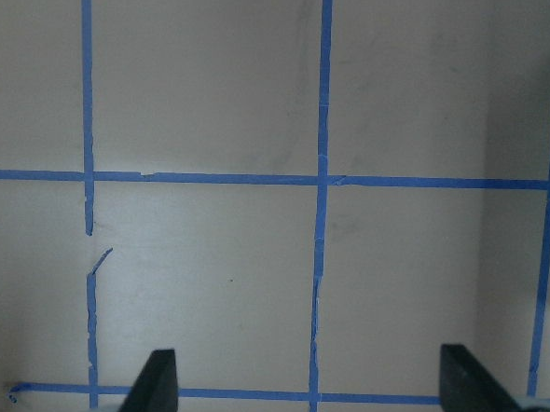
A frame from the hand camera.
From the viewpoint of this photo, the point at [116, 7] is 43.1 cm away.
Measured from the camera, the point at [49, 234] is 46.4 cm away.
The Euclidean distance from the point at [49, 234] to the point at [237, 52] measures 27.7 cm.
